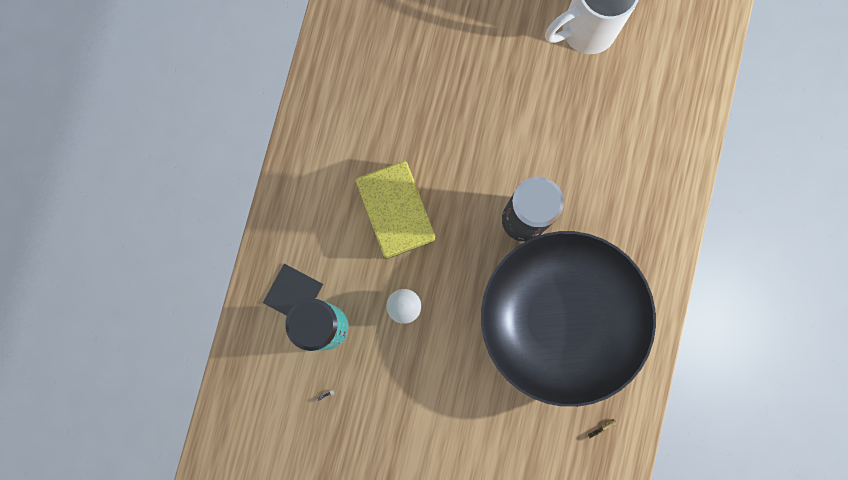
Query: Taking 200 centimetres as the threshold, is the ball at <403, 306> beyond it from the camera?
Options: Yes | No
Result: No
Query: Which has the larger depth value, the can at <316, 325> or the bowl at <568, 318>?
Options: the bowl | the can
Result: the bowl
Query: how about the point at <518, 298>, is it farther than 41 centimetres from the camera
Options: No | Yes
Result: Yes
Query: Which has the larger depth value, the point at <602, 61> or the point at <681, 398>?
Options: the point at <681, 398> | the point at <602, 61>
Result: the point at <681, 398>
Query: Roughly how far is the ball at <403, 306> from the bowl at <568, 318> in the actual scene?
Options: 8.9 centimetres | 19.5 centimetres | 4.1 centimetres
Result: 19.5 centimetres
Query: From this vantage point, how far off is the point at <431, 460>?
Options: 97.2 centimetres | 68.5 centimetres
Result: 97.2 centimetres
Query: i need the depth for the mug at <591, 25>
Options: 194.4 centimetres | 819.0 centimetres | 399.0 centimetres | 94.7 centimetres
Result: 94.7 centimetres
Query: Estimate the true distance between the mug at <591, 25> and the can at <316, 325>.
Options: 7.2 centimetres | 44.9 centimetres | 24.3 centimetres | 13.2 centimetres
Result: 44.9 centimetres
